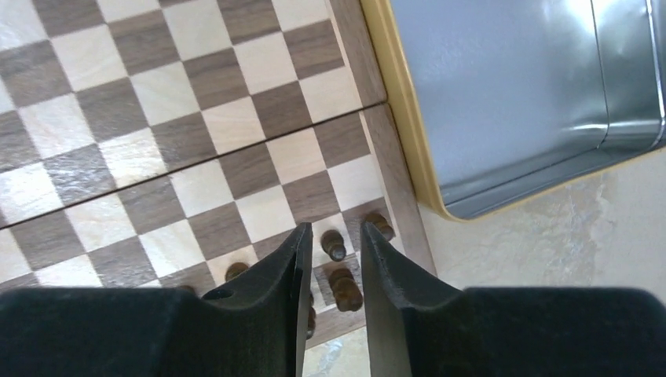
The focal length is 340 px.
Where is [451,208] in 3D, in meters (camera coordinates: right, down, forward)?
(0.078, 0.010, 0.237)

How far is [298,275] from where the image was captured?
0.09 m

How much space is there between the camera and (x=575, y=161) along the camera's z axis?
0.889 ft

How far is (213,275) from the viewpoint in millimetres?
217

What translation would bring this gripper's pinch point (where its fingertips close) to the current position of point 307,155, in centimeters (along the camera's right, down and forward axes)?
(-1.9, -3.9, 6.7)

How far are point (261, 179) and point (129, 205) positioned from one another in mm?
79

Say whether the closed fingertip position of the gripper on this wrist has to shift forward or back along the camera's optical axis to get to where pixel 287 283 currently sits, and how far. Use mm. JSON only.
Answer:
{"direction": "back", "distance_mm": 66}

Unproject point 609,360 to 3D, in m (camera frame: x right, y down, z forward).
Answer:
(0.024, 0.015, 0.030)

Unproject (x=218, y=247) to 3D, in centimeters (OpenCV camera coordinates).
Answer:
(-7.6, 3.3, 21.5)

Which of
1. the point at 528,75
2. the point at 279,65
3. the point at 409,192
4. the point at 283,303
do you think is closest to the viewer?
the point at 283,303

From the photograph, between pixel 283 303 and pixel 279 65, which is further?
pixel 279 65

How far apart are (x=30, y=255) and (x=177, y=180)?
9.4 centimetres

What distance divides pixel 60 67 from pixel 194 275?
139mm

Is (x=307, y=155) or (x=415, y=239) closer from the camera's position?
(x=307, y=155)

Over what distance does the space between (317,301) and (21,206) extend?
18.3cm

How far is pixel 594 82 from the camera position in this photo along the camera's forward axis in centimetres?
27.1

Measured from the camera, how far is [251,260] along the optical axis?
0.724ft

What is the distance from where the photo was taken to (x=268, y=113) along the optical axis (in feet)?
0.69

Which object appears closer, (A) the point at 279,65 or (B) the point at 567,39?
(A) the point at 279,65

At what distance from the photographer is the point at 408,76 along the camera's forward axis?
0.19 metres

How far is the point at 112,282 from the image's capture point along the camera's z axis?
8.15 inches

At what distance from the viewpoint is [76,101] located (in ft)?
0.62

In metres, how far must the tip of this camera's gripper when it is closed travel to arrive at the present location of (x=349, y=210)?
0.08

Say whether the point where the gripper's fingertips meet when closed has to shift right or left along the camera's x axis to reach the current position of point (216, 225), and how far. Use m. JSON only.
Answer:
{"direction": "left", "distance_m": 0.075}

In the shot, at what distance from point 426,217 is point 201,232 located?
6.40 inches

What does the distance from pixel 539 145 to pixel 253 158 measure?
0.727 feet

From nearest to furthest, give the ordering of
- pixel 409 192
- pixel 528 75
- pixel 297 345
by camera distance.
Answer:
pixel 297 345, pixel 409 192, pixel 528 75
